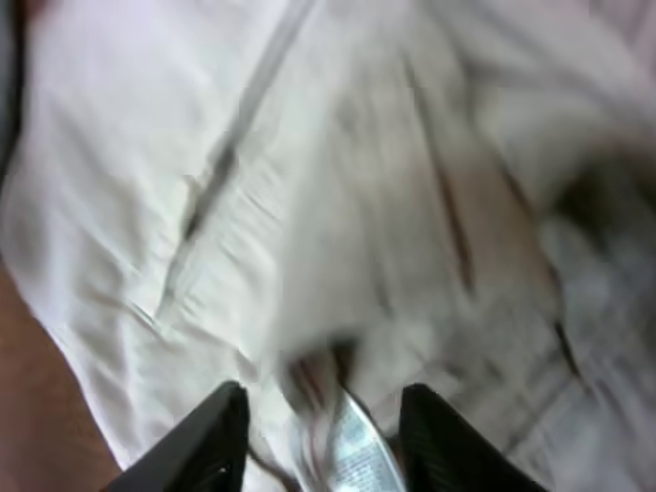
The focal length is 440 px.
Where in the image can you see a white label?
[364,444]

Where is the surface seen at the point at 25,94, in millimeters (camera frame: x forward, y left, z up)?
(327, 227, 113)

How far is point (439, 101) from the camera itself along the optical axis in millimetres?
165

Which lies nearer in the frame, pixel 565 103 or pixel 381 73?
pixel 565 103

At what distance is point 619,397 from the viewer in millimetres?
145

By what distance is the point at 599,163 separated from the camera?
0.142 metres

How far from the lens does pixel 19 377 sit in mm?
357

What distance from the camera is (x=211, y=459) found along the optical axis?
0.228 feet

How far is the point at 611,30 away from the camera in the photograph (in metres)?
0.137

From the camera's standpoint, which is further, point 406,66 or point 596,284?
point 406,66

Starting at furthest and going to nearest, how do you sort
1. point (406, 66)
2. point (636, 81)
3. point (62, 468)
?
point (62, 468)
point (406, 66)
point (636, 81)

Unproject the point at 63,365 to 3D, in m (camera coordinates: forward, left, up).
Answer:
(0.320, 0.194, -0.088)

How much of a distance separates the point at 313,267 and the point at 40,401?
0.290 m

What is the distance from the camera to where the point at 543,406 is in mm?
156

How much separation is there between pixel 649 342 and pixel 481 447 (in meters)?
0.109

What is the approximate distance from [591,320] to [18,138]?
38.6 cm

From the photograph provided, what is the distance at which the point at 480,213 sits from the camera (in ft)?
0.530

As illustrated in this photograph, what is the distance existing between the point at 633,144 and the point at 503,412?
100 mm
